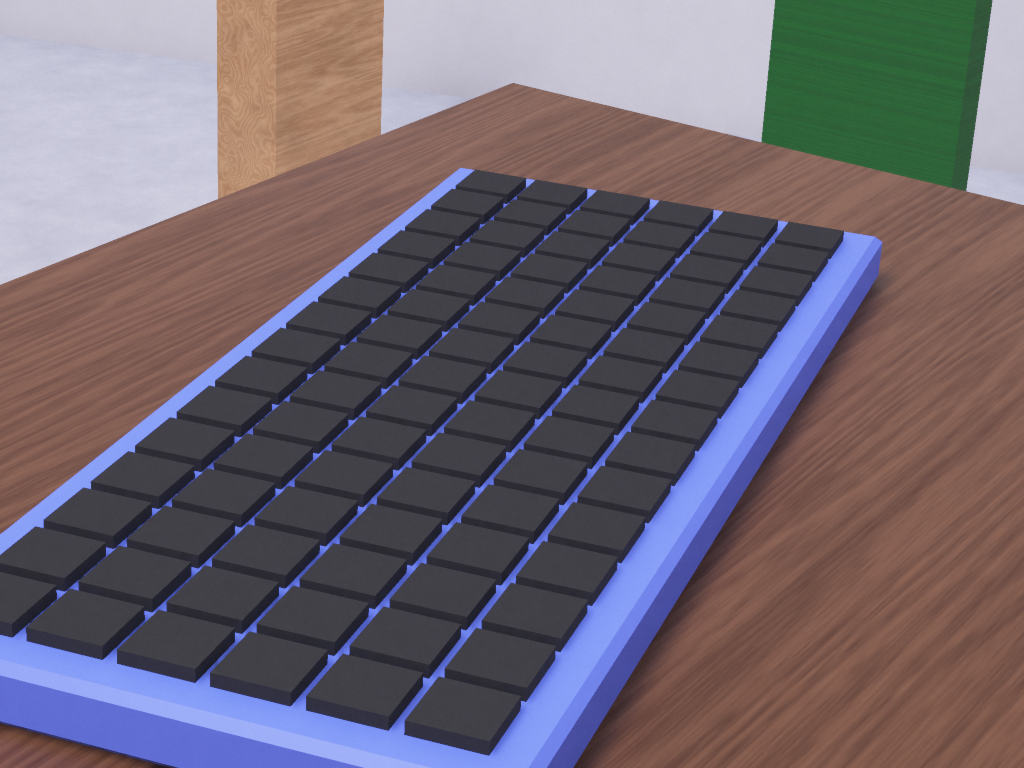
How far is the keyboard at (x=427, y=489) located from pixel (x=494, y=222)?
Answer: about 0.16 m
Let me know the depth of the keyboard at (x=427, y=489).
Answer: about 0.48 m
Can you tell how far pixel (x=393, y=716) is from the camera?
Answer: about 0.40 m
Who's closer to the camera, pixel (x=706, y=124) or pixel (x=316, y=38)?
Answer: pixel (x=316, y=38)
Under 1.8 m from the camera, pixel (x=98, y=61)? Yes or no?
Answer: no
